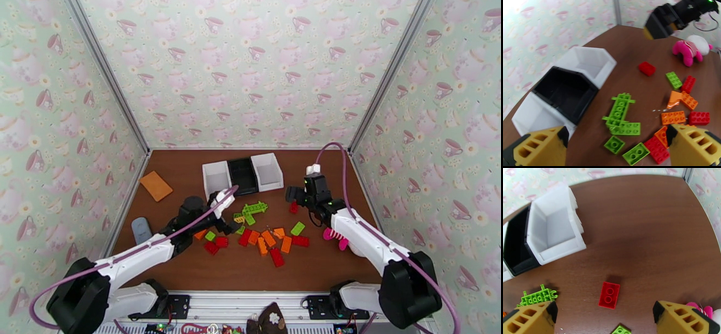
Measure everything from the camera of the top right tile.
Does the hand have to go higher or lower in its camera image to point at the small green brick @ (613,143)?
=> Down.
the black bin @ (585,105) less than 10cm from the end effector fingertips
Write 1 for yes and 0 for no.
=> 0
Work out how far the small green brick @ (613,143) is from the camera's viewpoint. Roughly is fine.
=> 22cm.
